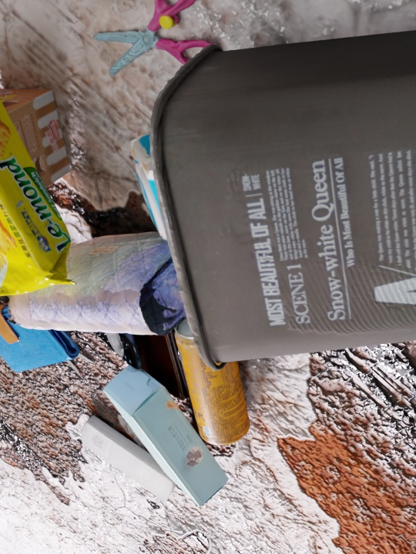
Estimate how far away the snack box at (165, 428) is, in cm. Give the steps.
Edge pixels: (120, 371), (212, 496)
Physical size across the line of sight ≈ 17.9 cm
Size in pixels = √((212 - 120)² + (496 - 371)²) = 155 px
Focal length ≈ 710 px
Depth = focal length · physical size / size in pixels = 710 · 17.9 / 155 = 82.0 cm
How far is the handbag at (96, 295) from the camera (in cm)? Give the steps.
Edge pixels: (9, 298), (178, 284)
Physical size across the line of sight ≈ 17.2 cm
Size in pixels = √((178 - 9)² + (298 - 284)²) = 170 px
Depth = focal length · physical size / size in pixels = 710 · 17.2 / 170 = 71.8 cm
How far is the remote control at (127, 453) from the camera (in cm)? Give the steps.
Edge pixels: (83, 426), (173, 488)
Physical size across the line of sight ≈ 15.0 cm
Size in pixels = √((173 - 83)² + (488 - 426)²) = 109 px
Depth = focal length · physical size / size in pixels = 710 · 15.0 / 109 = 97.7 cm
